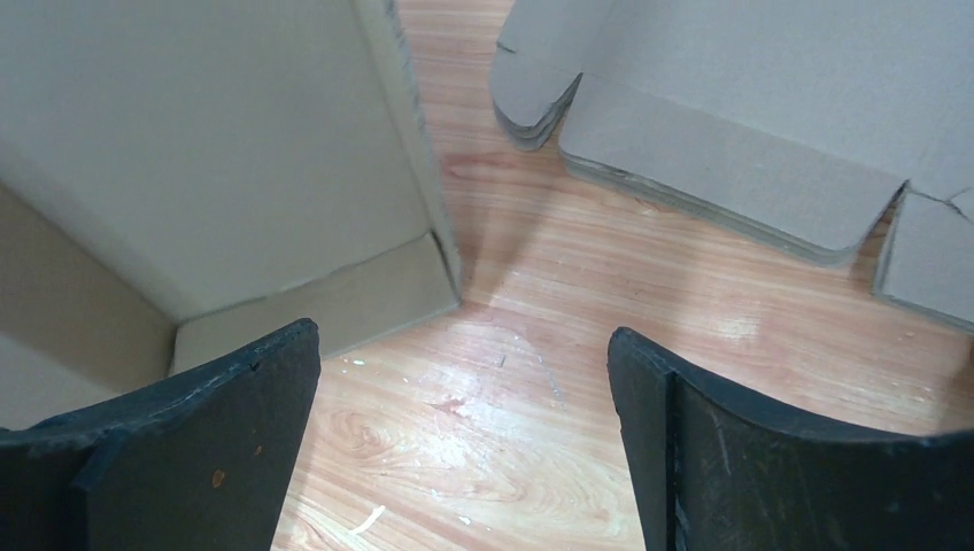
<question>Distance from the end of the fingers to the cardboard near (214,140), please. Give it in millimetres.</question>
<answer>172</answer>
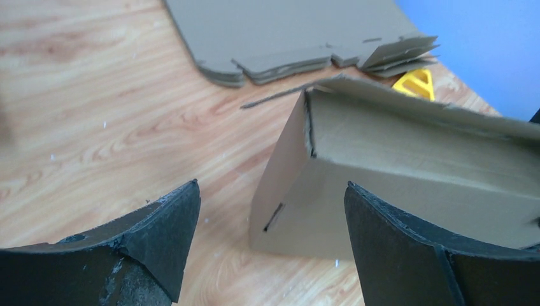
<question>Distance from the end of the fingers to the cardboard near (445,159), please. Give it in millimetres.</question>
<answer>124</answer>
